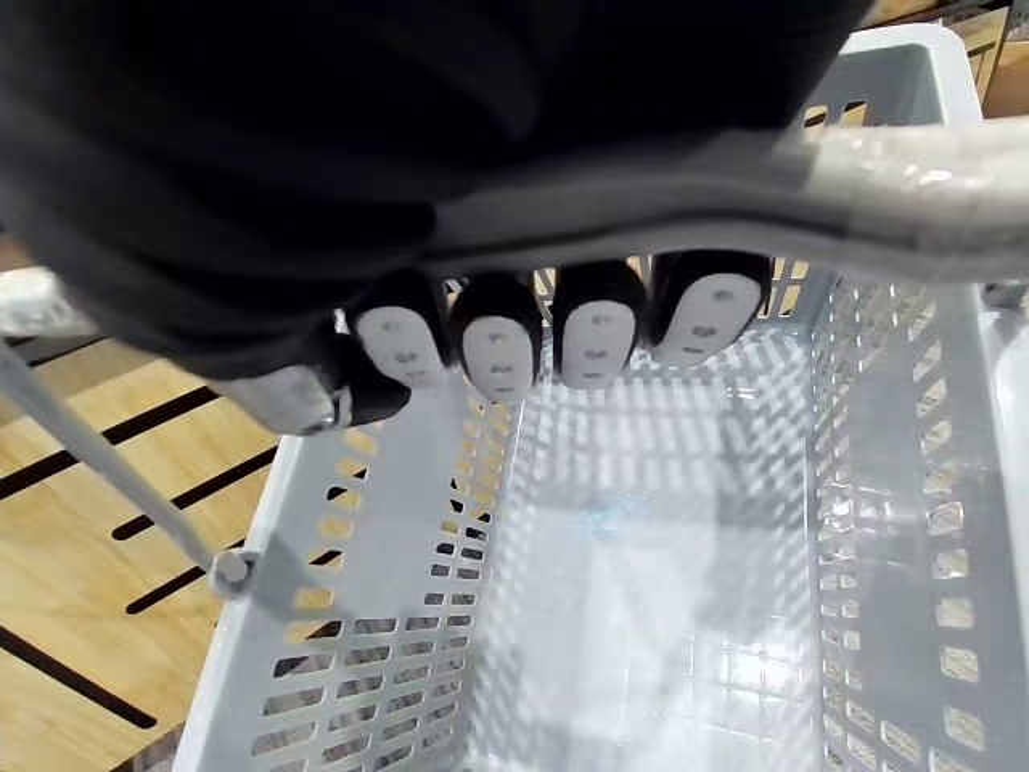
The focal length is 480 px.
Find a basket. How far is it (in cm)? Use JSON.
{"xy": [742, 562], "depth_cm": 30.1}
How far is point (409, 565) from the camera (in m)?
0.272
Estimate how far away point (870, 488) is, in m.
0.200
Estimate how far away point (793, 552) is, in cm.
29.4
